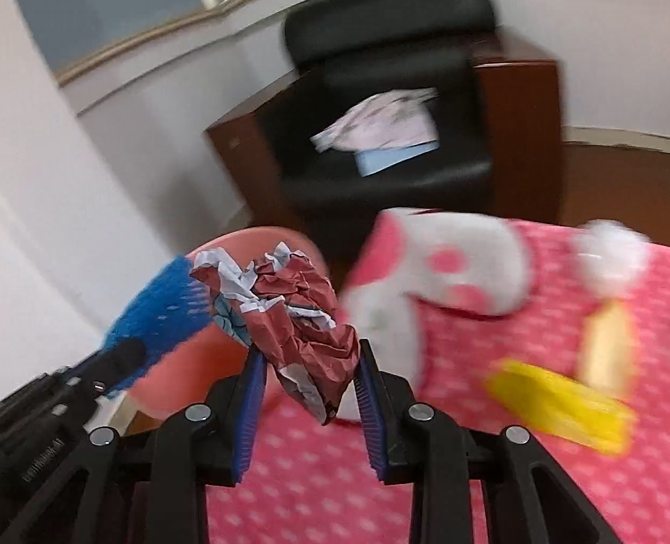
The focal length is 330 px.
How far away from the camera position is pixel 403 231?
31.1 cm

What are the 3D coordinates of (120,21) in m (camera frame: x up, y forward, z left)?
(0.945, 0.753, 0.780)

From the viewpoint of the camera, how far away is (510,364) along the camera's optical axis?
16.6 centimetres

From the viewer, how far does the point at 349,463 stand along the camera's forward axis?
0.185m

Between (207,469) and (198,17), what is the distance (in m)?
1.586

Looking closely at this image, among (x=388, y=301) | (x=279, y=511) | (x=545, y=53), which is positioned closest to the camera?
(x=279, y=511)

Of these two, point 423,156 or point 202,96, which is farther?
point 202,96

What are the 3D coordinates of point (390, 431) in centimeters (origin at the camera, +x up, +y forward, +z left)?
(-4.1, 7.6, -1.5)

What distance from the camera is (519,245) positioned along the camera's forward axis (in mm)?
249

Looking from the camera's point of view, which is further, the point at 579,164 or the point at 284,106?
the point at 579,164

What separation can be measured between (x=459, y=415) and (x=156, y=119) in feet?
4.242

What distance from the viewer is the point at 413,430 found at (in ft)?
0.253

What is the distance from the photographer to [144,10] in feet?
2.708

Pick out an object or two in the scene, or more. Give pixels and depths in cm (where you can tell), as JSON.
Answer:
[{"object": "blue net", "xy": [158, 309]}, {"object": "yellow bag", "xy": [558, 405], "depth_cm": 13.8}, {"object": "bin", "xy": [255, 240], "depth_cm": 35.4}, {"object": "white bag", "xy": [612, 246]}, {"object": "pink polka-dot cloth", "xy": [318, 502], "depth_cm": 17.0}]

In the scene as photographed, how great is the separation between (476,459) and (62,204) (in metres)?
0.904

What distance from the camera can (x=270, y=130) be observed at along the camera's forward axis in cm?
81.0

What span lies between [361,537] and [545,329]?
0.184 meters

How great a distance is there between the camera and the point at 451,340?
22.3 centimetres
